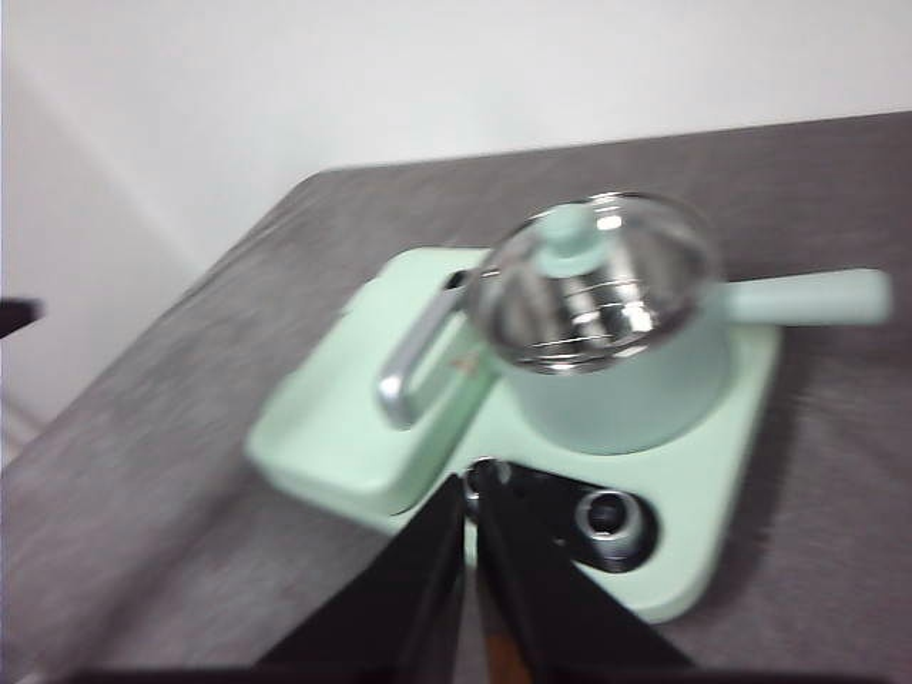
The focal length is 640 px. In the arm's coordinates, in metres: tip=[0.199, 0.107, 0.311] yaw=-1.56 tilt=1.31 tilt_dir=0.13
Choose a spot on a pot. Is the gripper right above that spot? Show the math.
Pot: pixel (613, 371)
Spot straight below the gripper: below the picture
Error right in the picture: about 0.022 m
Error up in the picture: about 0.190 m
Picture right, in the arm's axes = (cos(yaw), sin(yaw)) = (cos(-1.56), sin(-1.56)) = (0.011, -1.000)
Picture up, in the arm's axes = (-sin(yaw), cos(yaw)) = (1.000, 0.011)
Move = error right * picture right + error up * picture up = 0.022 * (0.011, -1.000) + 0.190 * (1.000, 0.011) = (0.190, -0.020) m
Target = tip + move = (0.199, 0.107) + (0.190, -0.020) = (0.389, 0.087) m
Distance to move = sqrt(0.190^2 + (-0.020)^2) = 0.191 m
Lined up (within 0.02 m)? 0.191 >= 0.02, so no
